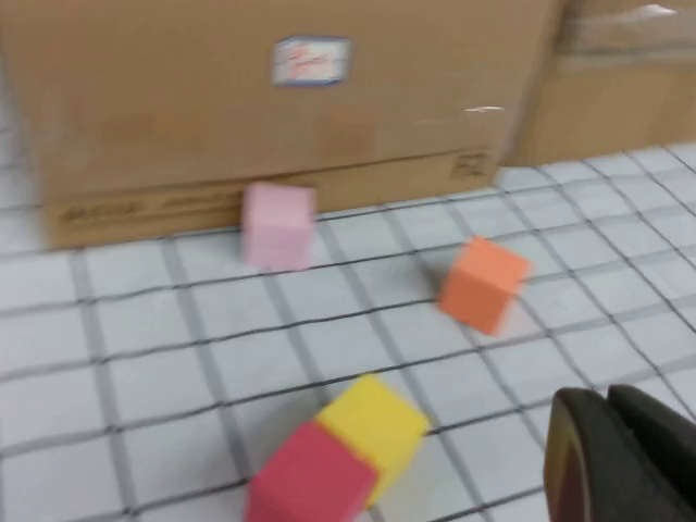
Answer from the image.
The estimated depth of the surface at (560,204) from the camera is 49 centimetres.
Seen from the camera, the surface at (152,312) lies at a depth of 34 centimetres.
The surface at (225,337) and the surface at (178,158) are 10 centimetres apart.
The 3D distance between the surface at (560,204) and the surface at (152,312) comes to 30 centimetres.
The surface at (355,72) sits 35 centimetres from the camera.
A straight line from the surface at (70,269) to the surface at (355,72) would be 19 centimetres long.
